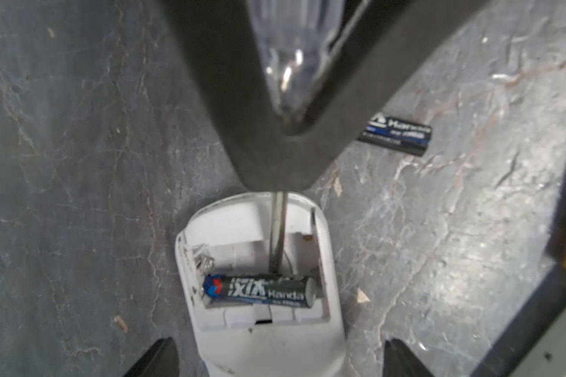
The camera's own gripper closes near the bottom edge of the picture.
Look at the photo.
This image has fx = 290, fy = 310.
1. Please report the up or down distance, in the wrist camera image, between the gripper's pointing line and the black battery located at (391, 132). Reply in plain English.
Jog 6.2 centimeters up.
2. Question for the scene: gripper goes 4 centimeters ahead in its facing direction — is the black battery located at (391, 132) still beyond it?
No
